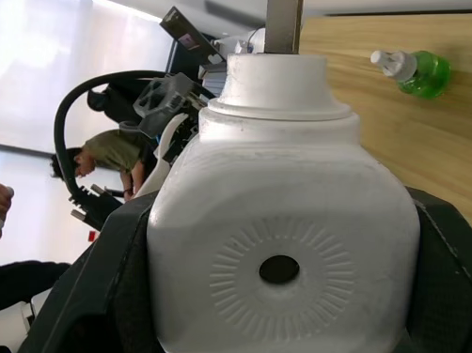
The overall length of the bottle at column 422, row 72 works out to 6.4 centimeters.
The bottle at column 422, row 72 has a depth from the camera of 35.1 centimeters.
